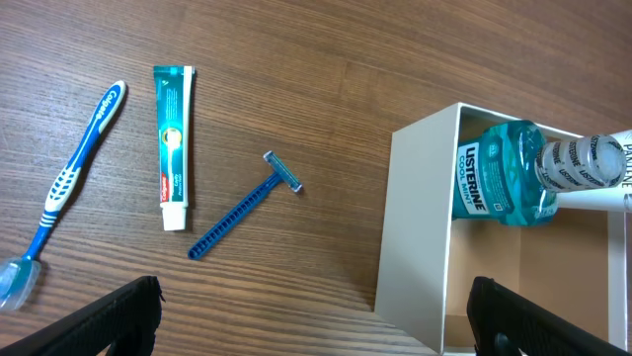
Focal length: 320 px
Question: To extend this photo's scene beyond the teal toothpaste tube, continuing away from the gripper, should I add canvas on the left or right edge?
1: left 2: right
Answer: 1: left

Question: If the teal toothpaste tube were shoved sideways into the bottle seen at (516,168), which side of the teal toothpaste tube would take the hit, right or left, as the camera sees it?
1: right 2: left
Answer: 1: right

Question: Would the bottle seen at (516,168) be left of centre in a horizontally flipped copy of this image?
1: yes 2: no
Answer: 1: yes

